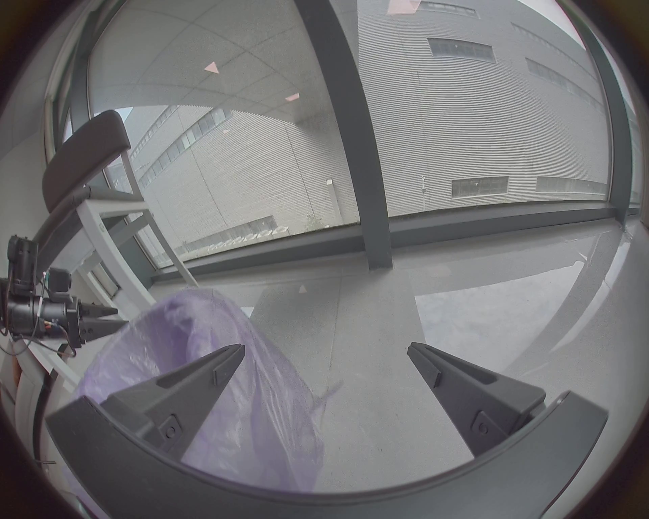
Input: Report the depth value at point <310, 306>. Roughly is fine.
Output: Point <310, 306> has a depth from the camera of 16 in.
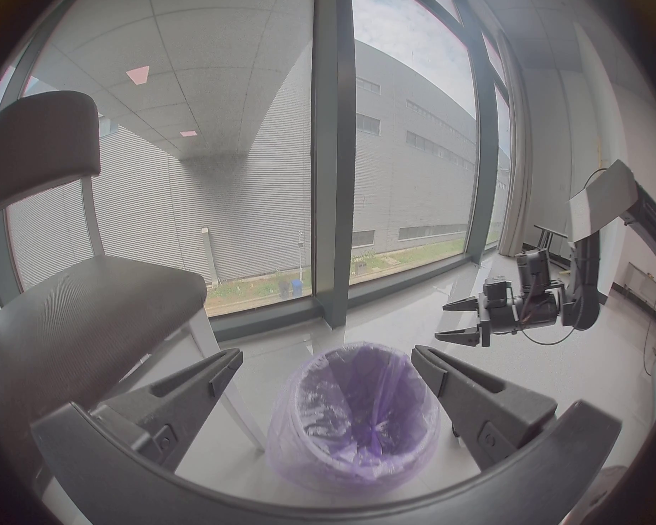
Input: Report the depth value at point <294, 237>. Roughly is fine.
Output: Point <294, 237> has a depth from the camera of 26 in.
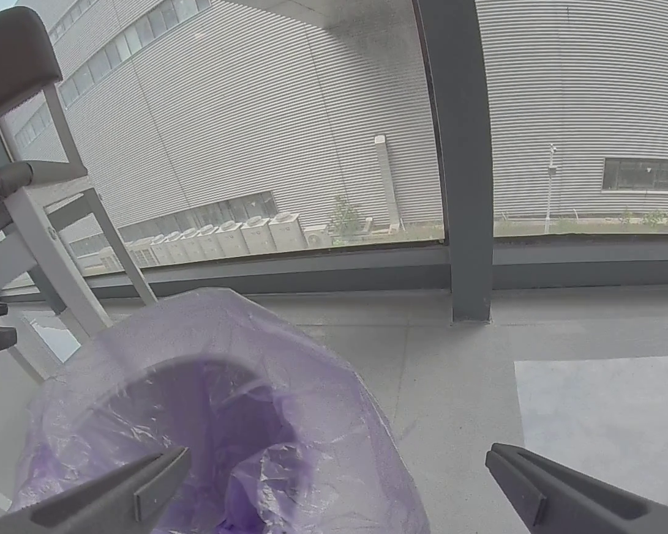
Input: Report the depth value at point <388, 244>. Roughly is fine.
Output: Point <388, 244> has a depth from the camera of 26 in.
